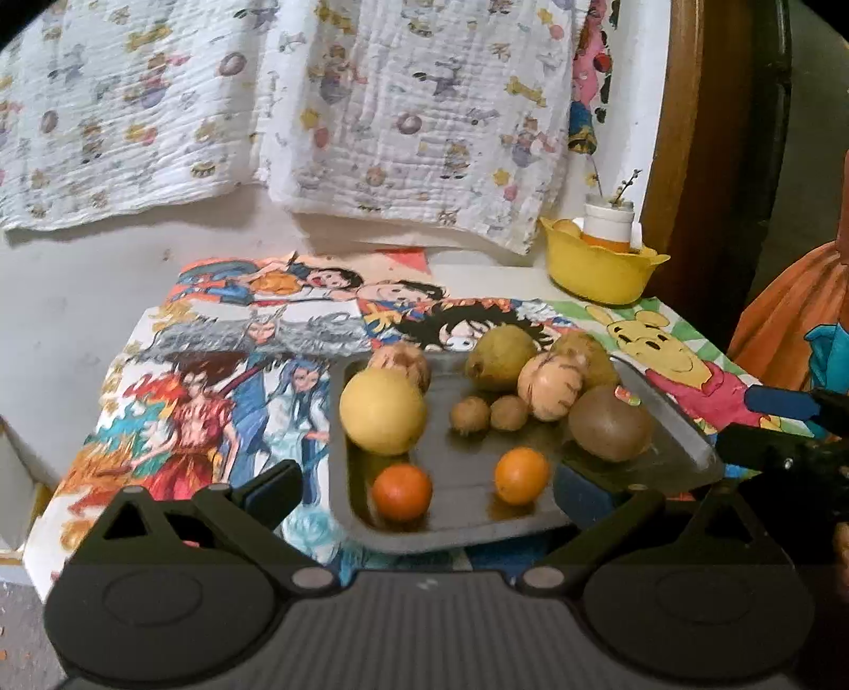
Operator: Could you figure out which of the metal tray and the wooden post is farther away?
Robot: The wooden post
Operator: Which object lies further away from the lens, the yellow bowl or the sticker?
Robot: The yellow bowl
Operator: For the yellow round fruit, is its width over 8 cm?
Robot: No
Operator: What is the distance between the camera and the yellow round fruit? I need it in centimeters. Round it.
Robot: Approximately 24 cm
